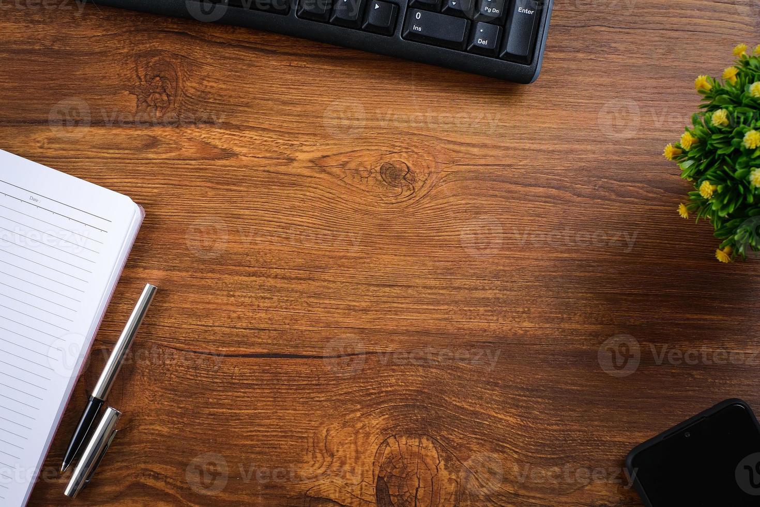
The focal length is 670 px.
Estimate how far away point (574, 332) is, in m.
0.395
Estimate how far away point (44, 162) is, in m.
0.405
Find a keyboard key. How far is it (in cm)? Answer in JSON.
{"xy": [436, 29], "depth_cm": 38.8}
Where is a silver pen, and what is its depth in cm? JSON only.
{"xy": [109, 375], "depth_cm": 38.2}
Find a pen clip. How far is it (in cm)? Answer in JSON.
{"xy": [100, 458], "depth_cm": 37.9}
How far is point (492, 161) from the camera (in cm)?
40.4
